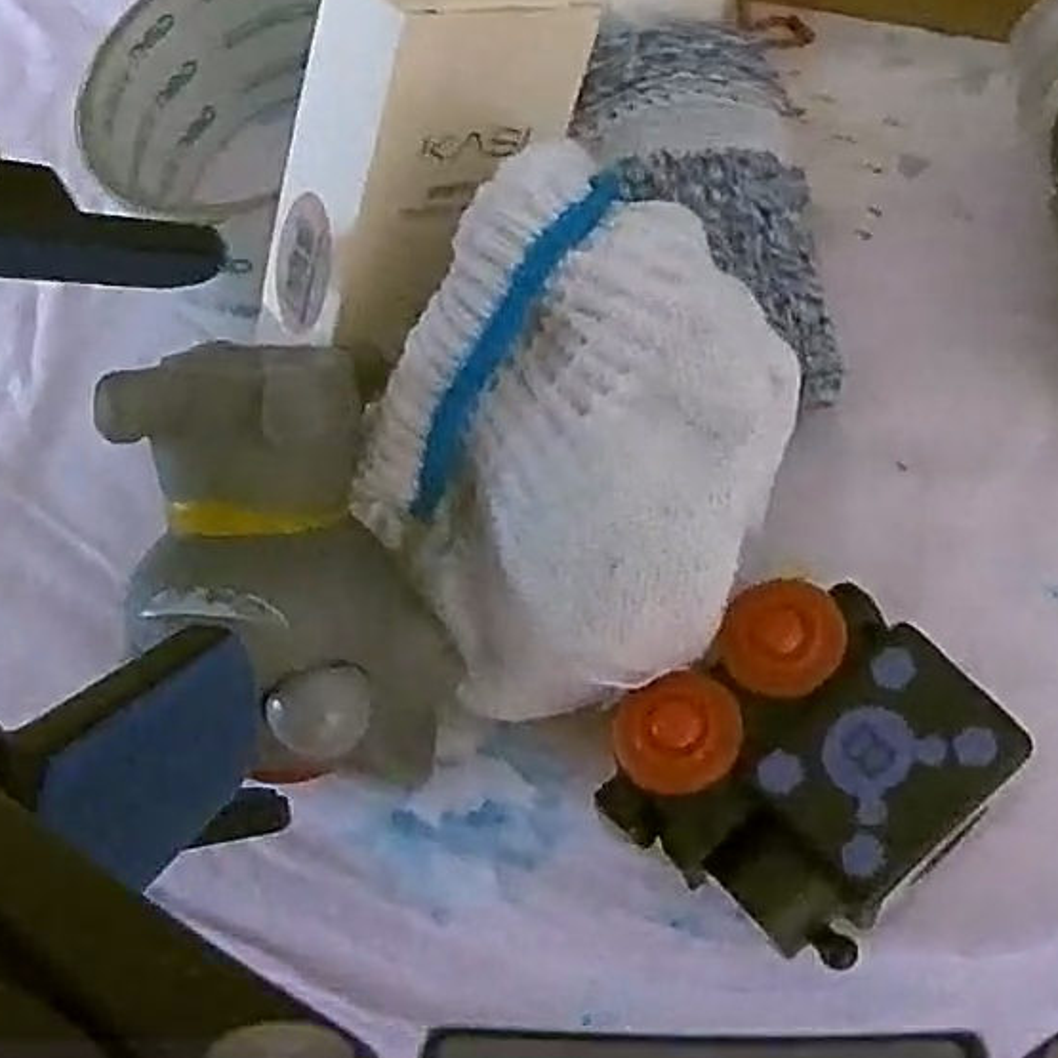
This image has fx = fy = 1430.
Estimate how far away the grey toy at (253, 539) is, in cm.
22.1
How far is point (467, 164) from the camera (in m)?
0.23
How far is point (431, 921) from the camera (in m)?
0.22
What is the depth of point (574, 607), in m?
0.20
